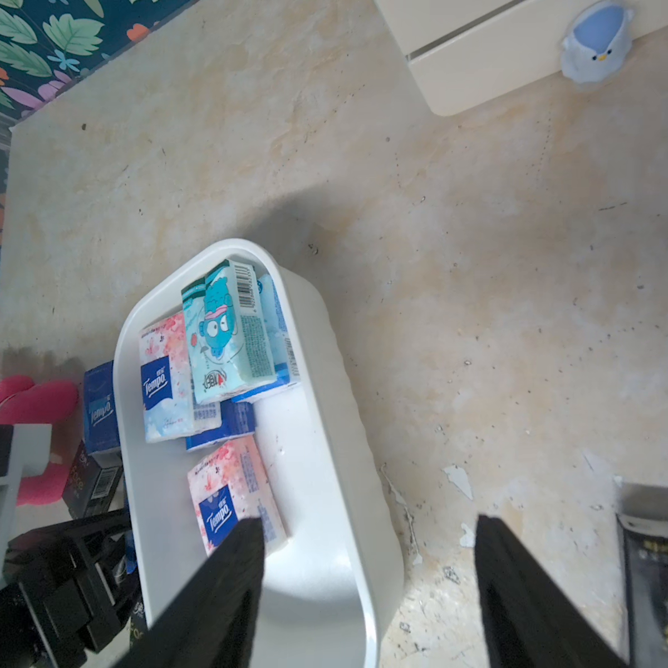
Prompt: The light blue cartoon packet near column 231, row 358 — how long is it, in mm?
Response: 75

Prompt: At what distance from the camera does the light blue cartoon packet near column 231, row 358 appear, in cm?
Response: 22.0

